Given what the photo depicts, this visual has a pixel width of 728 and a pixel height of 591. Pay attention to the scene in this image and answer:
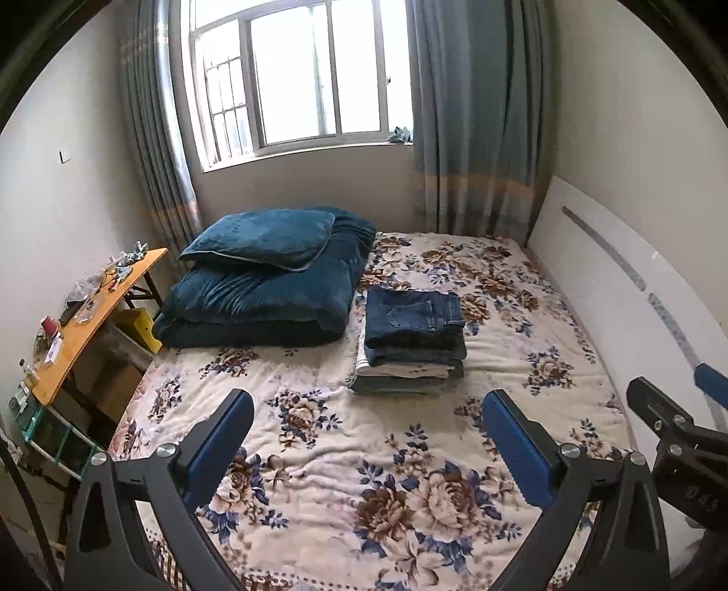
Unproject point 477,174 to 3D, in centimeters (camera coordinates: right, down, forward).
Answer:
(62.9, -68.3, 136.0)

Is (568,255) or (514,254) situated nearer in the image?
(568,255)

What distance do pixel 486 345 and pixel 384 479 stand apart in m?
0.546

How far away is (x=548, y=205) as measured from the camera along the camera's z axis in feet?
4.095

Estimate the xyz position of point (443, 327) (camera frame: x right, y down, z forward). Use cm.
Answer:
(19.8, 7.8, 66.9)

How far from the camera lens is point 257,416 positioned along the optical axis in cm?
71.1

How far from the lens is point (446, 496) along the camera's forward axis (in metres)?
0.507

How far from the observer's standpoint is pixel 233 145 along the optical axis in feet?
5.322

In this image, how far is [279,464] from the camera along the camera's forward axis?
1.943 feet

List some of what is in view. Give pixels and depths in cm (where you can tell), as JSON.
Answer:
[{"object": "bed", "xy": [319, 454], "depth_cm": 62.0}, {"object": "window", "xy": [295, 76]}]

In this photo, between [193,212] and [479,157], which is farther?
[193,212]

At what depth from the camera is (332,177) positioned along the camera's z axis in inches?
60.38

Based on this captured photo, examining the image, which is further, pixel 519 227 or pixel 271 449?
pixel 519 227

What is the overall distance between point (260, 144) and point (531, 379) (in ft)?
6.228

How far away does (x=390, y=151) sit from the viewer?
1.416m

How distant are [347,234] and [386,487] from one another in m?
0.978

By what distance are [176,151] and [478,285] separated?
6.321 ft

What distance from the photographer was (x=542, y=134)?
111.0 centimetres
